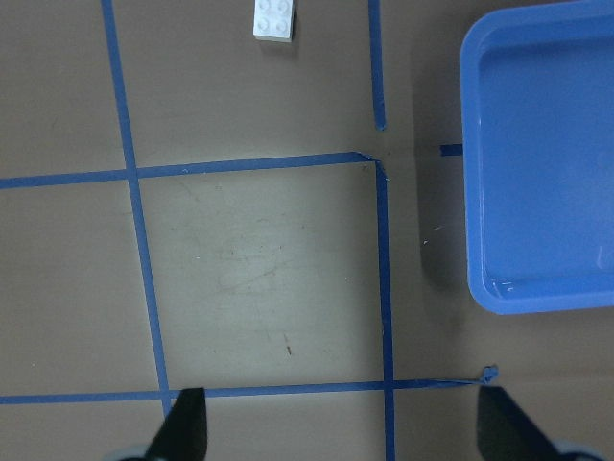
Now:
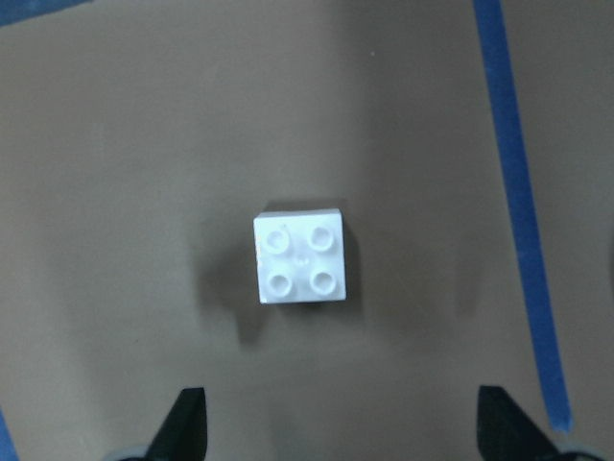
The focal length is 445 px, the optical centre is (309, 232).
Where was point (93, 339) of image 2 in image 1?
[172, 52]
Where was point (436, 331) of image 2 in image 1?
[330, 72]
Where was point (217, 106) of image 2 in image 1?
out of view
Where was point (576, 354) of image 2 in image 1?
[391, 93]
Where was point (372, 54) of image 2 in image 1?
out of view
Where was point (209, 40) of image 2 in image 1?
out of view
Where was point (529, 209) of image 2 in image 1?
[378, 18]
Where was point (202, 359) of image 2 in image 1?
[222, 70]
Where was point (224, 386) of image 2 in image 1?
[230, 85]
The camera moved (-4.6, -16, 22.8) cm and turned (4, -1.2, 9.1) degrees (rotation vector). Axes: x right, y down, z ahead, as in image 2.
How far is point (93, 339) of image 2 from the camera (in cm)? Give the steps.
Match in image 1: (172, 52)
Lens distortion: small
Corrected for the turn = (172, 52) rotated by (-4, 1.2, -9.1) degrees = (162, 110)
Shift in y = 110 - 339 = -229 px
Pixels from centre = 110 - 232 = -122 px
Depth = (focal length · move down - pixels from centre · move ahead) / shift = (445 · (-16) - (-122) · 22.8) / (-229) = (-7120 - (-2781.6)) / (-229) = -4338.4 / (-229) = 18.9 cm
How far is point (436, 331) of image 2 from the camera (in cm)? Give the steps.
Match in image 1: (330, 72)
Lens distortion: small
Corrected for the turn = (330, 72) rotated by (-4, 1.2, -9.1) degrees = (316, 104)
Shift in y = 104 - 331 = -227 px
Pixels from centre = 104 - 232 = -128 px
Depth = (focal length · move down - pixels from centre · move ahead) / shift = (445 · (-16) - (-128) · 22.8) / (-227) = (-7120 - (-2918.4)) / (-227) = -4201.6 / (-227) = 18.5 cm
